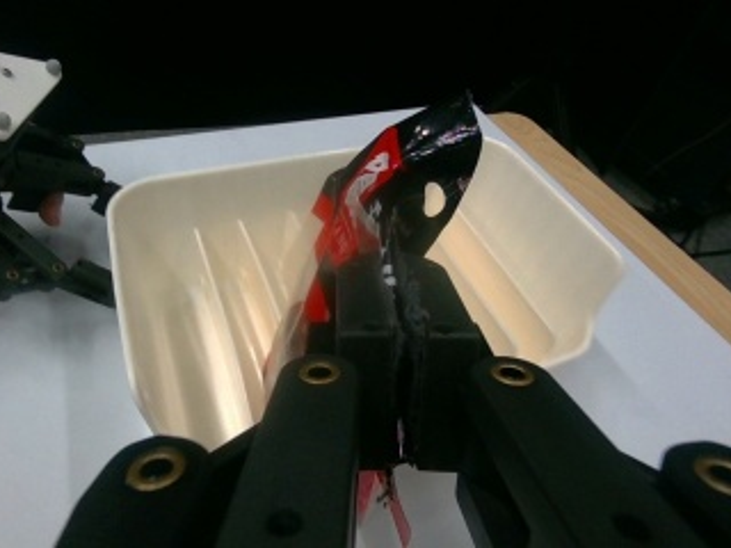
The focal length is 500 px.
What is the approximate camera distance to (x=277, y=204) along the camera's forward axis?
0.283 meters

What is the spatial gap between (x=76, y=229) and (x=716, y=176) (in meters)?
1.437

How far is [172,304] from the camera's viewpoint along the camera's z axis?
294mm

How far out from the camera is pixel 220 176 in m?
0.258

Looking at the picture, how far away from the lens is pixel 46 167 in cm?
27.5

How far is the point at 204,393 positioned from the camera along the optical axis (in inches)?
10.43

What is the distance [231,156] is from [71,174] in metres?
0.151

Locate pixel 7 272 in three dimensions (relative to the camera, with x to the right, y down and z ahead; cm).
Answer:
(-17.6, -0.1, 23.3)

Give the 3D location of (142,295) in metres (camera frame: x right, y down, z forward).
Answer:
(-0.118, 0.012, 0.256)

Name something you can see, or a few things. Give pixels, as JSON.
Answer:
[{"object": "wrapper", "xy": [391, 199]}]

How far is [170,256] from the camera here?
0.278 m

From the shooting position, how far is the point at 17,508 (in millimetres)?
216

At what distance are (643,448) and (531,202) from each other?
154 mm

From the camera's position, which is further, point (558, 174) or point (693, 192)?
point (693, 192)

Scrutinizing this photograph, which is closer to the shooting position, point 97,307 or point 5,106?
point 5,106

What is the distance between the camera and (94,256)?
32.1 centimetres

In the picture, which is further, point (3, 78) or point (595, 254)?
point (595, 254)

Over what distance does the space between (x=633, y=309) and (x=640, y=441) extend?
0.107m
